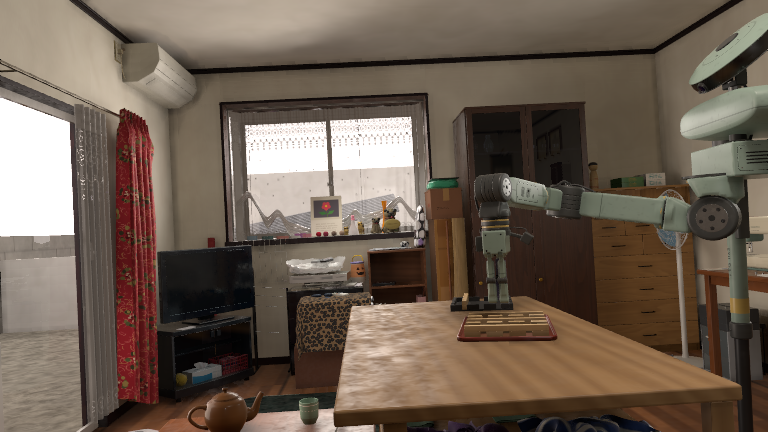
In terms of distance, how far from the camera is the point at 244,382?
404.6cm

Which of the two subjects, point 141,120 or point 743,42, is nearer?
point 743,42

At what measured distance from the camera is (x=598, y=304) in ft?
13.863

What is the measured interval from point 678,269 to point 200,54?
374.5 centimetres

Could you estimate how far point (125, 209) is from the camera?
3.292 metres

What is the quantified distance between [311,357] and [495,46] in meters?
2.703

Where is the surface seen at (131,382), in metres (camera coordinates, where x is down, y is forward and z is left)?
(0.940, 3.216, 1.426)

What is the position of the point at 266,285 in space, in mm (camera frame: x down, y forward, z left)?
(557, 4566, 942)

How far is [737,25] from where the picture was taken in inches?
144.92

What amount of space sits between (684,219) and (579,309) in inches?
110.85

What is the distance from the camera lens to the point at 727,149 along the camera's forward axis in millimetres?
1335

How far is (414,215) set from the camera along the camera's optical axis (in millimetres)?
4862

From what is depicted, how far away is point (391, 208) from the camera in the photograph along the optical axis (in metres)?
4.658

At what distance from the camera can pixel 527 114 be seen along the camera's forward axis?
161.37 inches

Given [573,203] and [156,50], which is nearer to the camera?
[573,203]

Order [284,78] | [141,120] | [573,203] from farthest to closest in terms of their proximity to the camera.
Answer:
[284,78] → [141,120] → [573,203]

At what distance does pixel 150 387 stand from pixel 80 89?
1782mm

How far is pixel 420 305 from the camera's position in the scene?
1.731 m

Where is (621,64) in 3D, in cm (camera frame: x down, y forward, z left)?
(-125.2, 470.5, -196.3)

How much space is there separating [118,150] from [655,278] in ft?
12.413

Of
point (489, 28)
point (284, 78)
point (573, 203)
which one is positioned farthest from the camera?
point (284, 78)

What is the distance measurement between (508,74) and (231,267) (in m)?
2.678

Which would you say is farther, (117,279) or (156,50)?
(156,50)
